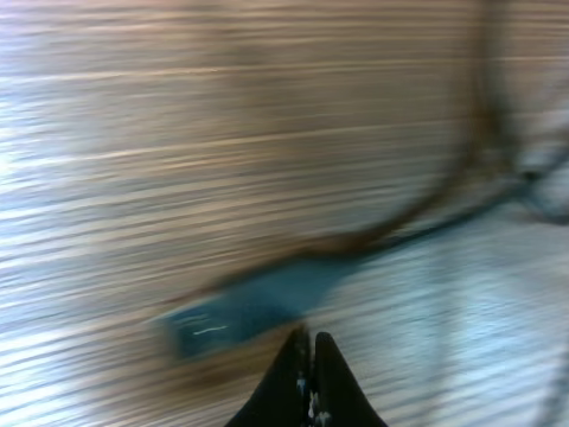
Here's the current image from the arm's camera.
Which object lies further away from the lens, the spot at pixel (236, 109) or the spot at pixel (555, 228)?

That would be the spot at pixel (555, 228).

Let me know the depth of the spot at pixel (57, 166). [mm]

I'd say 79 mm.

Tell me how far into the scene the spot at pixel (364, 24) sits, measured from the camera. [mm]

It's roughly 89 mm from the lens.

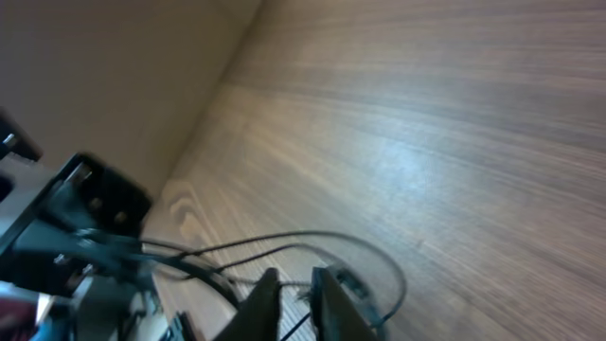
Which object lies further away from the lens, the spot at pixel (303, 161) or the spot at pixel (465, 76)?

That would be the spot at pixel (303, 161).

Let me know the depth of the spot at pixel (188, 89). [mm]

I'd say 838 mm.

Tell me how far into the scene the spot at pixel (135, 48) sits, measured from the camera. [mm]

It's roughly 743 mm from the lens.

